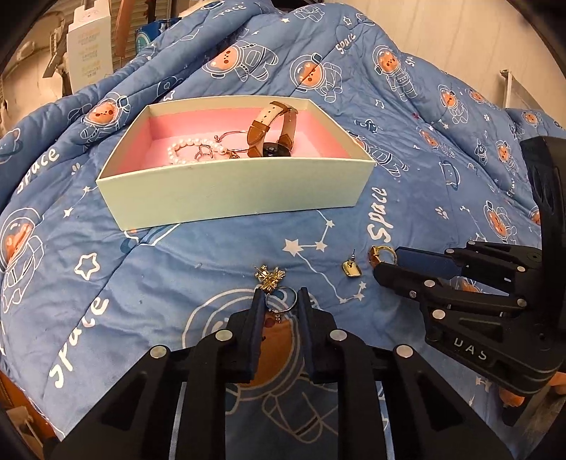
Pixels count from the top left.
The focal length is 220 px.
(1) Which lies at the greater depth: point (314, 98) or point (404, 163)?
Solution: point (314, 98)
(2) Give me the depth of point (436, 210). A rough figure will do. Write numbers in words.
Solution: two hundred eleven millimetres
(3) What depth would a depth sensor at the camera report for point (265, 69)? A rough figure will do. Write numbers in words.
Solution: two hundred seventy-seven millimetres
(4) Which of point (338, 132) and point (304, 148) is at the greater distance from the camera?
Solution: point (304, 148)
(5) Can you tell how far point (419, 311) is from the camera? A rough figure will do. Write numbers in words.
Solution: one hundred twenty-six millimetres
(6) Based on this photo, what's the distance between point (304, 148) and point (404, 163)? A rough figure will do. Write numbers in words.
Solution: one hundred forty-eight millimetres
